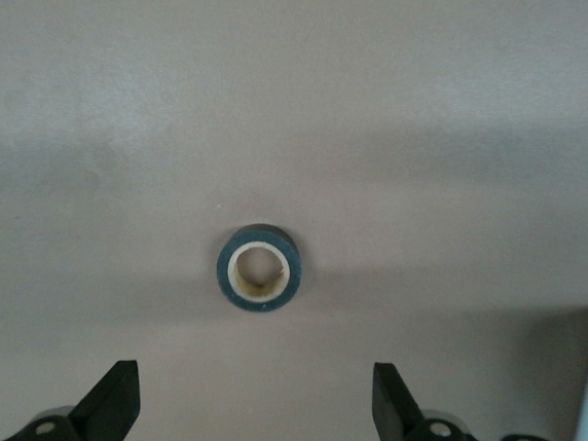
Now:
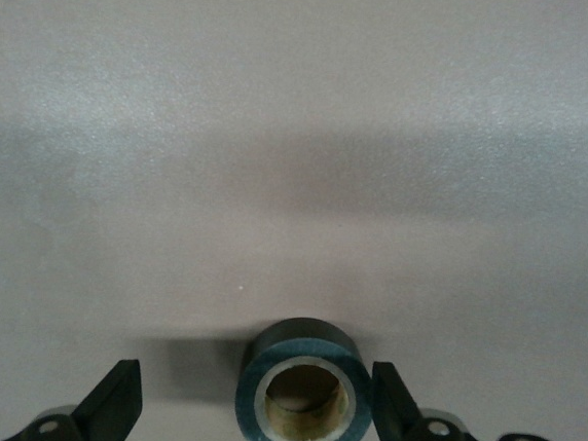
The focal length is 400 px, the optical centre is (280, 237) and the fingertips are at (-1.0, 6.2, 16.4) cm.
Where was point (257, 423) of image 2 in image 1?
[230, 285]
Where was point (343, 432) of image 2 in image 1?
[283, 289]
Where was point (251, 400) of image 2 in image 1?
[225, 270]
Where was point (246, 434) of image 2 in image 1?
[224, 292]
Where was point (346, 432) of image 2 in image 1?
[285, 289]
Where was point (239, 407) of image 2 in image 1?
[218, 275]
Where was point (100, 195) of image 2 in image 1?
[130, 152]
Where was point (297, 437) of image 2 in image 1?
[255, 293]
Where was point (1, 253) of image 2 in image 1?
[70, 191]
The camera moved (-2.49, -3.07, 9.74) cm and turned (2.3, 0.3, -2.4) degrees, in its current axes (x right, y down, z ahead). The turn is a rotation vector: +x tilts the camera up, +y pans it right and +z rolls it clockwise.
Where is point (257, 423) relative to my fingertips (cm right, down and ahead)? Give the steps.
Same point in image 1: (230, 285)
Lens distortion: small
Without the rotation = (230, 285) rotated by (-2.3, -0.3, 2.4) degrees = (225, 299)
Parallax in y = 299 - 423 = -124 px
Pixels from centre = 299 - 237 = 62 px
Depth = (focal length * move down - pixels from centre * move ahead) / parallax = (400 * (-3.07) - 62 * 9.74) / (-124) = (-1228 - 603.88) / (-124) = -1831.88 / (-124) = 14.8 cm
Right of the camera = (x - centre x) * depth / focal length = (257 - 280) * 14.8 / 400 = -0.9 cm
Down from the camera = (y - centre y) * depth / focal length = (423 - 237) * 14.8 / 400 = 6.9 cm
From the fingertips = (right, down, depth) - fingertips = (-0.9, 6.9, 14.8) - (-1.0, 6.2, 16.4) = (0.1, 0.7, -1.6) cm
Between the fingers? yes
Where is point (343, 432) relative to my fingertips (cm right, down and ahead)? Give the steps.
Same point in image 1: (283, 289)
Lens distortion: small
Without the rotation = (283, 289) rotated by (-2.3, -0.3, 2.4) degrees = (278, 305)
Parallax in y = 305 - 432 = -127 px
Pixels from centre = 305 - 237 = 68 px
Depth = (focal length * move down - pixels from centre * move ahead) / parallax = (400 * (-3.07) - 68 * 9.74) / (-127) = (-1228 - 662.32) / (-127) = -1890.32 / (-127) = 14.9 cm
Right of the camera = (x - centre x) * depth / focal length = (343 - 280) * 14.9 / 400 = 2.3 cm
Down from the camera = (y - centre y) * depth / focal length = (432 - 237) * 14.9 / 400 = 7.3 cm
From the fingertips = (right, down, depth) - fingertips = (2.3, 7.3, 14.9) - (-1.0, 6.2, 16.4) = (3.3, 1.1, -1.5) cm
Between the fingers? maybe
